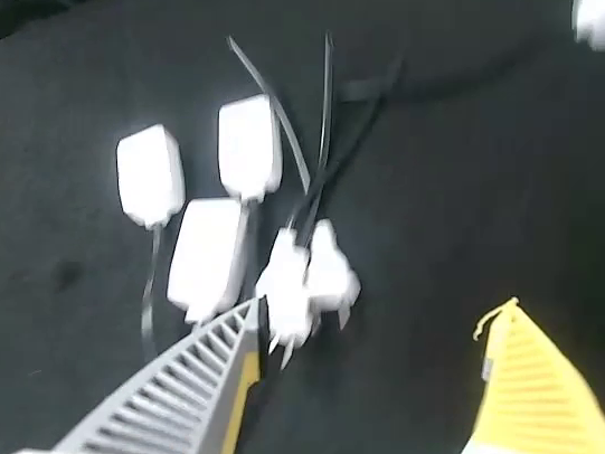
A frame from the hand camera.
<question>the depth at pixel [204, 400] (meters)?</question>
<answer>0.092</answer>
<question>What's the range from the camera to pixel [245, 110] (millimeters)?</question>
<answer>269</answer>
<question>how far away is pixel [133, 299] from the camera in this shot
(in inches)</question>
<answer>10.3</answer>
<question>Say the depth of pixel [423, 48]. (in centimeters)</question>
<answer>27.8</answer>
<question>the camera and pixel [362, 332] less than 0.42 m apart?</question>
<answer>yep</answer>
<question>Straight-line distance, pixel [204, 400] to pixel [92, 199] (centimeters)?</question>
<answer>23.9</answer>
